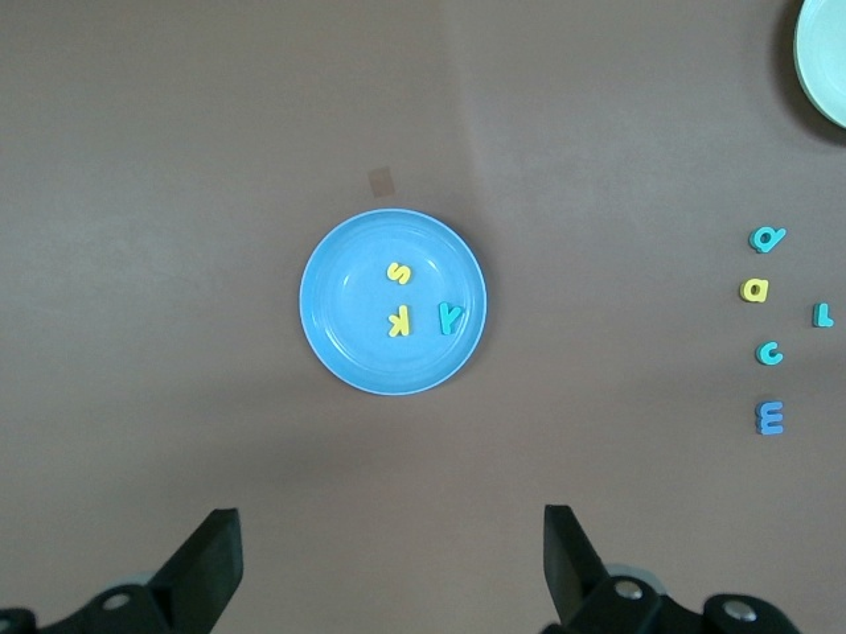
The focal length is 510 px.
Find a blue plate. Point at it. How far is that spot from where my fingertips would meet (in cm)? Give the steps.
Where the fingertips would meet: pixel (395, 516), depth ≈ 16.4 cm
Blue plate: pixel (391, 291), depth ≈ 55.8 cm
Forward = object depth − fingertip depth = 55.8 − 16.4 = 39.4 cm
Right of the fingertips ≈ -2.8 cm
Down from the fingertips ≈ -9.7 cm
Distance = √(forward² + right² + down²) = √(39.4² + (-2.8)² + (-9.7)²) = 40.7 cm
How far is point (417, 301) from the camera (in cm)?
55.9
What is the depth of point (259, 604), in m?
0.61
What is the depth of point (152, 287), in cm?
57.1
